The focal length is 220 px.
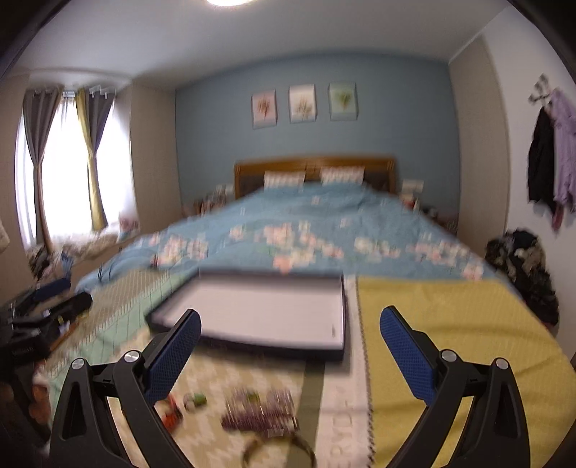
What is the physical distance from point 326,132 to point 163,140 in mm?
2075

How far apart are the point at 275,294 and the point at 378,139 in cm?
227.1

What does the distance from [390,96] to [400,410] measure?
2.646 m

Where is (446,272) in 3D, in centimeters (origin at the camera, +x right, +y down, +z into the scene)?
(49.8, 7.2, 57.0)

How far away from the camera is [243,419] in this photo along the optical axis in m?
0.168

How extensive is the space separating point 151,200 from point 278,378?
275.7 centimetres

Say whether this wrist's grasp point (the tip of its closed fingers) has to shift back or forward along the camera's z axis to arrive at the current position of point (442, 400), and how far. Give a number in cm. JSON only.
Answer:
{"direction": "back", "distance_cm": 8.7}

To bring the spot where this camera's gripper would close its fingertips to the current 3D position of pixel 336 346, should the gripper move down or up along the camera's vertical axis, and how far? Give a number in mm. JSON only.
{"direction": "down", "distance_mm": 71}

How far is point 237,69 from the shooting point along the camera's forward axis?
2.042 meters

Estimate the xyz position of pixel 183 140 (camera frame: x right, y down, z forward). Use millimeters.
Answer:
(-1459, -1507, 2532)

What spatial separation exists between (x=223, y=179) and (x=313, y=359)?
2696mm

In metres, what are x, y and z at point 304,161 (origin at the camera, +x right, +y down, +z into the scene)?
(0.161, -0.934, 2.229)

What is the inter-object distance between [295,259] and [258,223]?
421 mm

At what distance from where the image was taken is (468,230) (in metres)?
1.811

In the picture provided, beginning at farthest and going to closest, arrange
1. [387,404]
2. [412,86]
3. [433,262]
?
[412,86] → [433,262] → [387,404]

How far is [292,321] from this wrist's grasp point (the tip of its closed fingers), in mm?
206

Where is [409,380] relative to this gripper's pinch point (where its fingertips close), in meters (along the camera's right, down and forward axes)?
(0.049, 0.018, -0.059)

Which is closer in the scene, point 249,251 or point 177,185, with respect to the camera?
point 249,251

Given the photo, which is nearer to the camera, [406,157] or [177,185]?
[406,157]

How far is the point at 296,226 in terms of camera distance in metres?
1.032

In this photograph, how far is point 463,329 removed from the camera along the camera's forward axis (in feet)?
0.773

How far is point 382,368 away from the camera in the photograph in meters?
0.217

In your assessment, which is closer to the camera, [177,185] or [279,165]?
[279,165]

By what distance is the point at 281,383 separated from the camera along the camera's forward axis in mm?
215

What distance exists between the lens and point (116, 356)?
0.225m

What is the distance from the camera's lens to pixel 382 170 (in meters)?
2.035

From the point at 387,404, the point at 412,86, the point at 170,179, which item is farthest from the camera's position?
the point at 170,179
